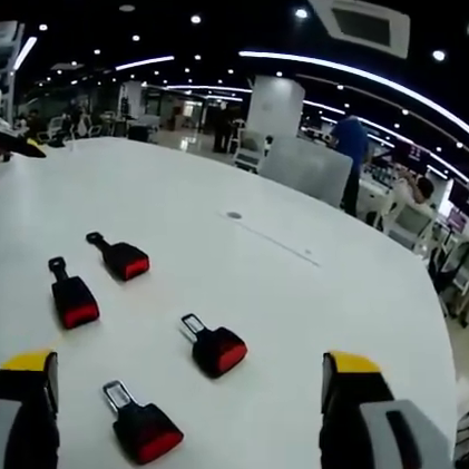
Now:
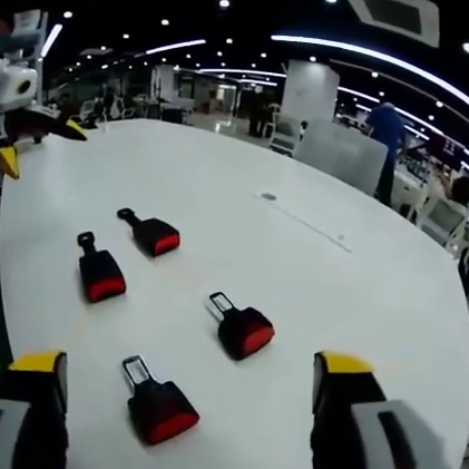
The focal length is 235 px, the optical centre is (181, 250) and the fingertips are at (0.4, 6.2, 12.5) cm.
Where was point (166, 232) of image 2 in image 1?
[136, 256]
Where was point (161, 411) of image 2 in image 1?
[145, 432]
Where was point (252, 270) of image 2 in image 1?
[221, 289]
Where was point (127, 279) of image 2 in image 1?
[100, 304]
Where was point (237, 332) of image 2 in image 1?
[211, 352]
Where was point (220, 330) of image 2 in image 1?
[194, 351]
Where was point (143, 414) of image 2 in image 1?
[128, 437]
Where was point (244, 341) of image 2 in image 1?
[218, 360]
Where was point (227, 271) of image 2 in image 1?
[197, 292]
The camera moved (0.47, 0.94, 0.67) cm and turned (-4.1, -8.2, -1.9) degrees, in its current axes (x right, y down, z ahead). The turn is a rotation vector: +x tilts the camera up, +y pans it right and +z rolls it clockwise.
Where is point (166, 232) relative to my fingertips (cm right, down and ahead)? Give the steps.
Match in image 1: (136, 256)
Lens distortion: small
With the camera's turn undone = (136, 256) rotated by (4.1, 8.2, 1.9) degrees = (170, 238)
Disparity in y = 238 - 232 = 6 px, too small to triangulate
Depth ~ 35.0 cm
Right of the camera = (x - centre x) * depth / focal length = (166 - 181) * 35.0 / 235 = -2.2 cm
Down from the camera = (y - centre y) * depth / focal length = (232 - 250) * 35.0 / 235 = -2.7 cm
Offset = (right, down, depth) - fingertips = (-2.2, -2.7, 35.0) - (0.4, 6.2, 12.5) = (-2.6, -8.9, 22.5) cm
Between the fingers? no
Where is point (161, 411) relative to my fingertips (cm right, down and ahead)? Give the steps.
Match in image 1: (145, 432)
Lens distortion: too large to triangulate
Depth ~ 15.8 cm
Right of the camera ~ -1.6 cm
Down from the camera ~ 13.0 cm
Offset = (right, down, depth) - fingertips = (-1.6, 13.0, 15.8) - (0.4, 6.2, 12.5) = (-2.0, 6.8, 3.3) cm
Between the fingers? no
